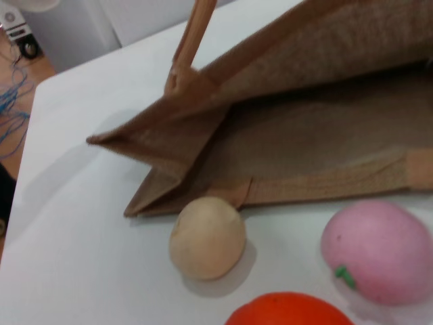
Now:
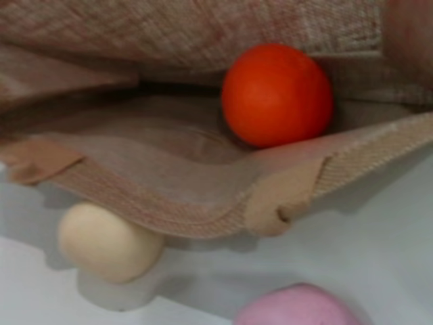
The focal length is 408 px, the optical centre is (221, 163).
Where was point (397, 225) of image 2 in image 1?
out of view
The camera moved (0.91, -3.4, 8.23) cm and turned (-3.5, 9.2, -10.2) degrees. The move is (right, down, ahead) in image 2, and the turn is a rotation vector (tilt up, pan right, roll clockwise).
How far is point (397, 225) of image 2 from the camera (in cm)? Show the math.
Match in image 1: out of view, so can't triangulate
Depth ≈ 26.4 cm
